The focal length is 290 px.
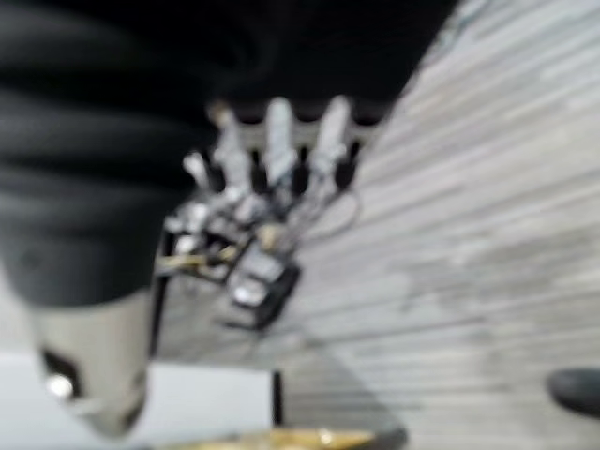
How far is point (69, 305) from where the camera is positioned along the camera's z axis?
134 mm

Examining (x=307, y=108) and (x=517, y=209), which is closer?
(x=307, y=108)

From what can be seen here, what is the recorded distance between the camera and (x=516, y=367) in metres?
0.504

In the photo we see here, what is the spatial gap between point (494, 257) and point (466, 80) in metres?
0.490

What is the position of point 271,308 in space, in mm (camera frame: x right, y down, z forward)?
(-41, 195, 827)

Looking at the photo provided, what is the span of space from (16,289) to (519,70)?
3.186 ft

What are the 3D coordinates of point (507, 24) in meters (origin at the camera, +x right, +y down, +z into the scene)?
(0.574, -0.556, 0.756)

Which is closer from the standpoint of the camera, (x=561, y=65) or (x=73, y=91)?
(x=73, y=91)

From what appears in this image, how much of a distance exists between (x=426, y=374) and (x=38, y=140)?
670 millimetres

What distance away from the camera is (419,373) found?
58.8 centimetres

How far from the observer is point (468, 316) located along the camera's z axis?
1.901 feet

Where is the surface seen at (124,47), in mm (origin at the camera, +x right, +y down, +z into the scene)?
(-31, -37, 57)

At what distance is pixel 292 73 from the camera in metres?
0.087

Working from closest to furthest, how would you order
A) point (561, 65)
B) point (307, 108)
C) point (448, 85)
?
point (307, 108), point (561, 65), point (448, 85)

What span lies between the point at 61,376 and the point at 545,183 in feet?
2.575

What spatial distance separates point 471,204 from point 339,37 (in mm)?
703

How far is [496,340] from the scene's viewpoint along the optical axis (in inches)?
21.13

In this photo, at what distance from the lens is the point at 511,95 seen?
686 mm

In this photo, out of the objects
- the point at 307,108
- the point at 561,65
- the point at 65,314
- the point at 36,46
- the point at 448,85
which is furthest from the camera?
the point at 448,85

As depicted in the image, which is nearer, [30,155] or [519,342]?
[30,155]

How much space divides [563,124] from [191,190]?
0.796 metres

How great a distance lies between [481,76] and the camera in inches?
29.57

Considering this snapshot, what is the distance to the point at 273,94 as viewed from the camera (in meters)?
0.096
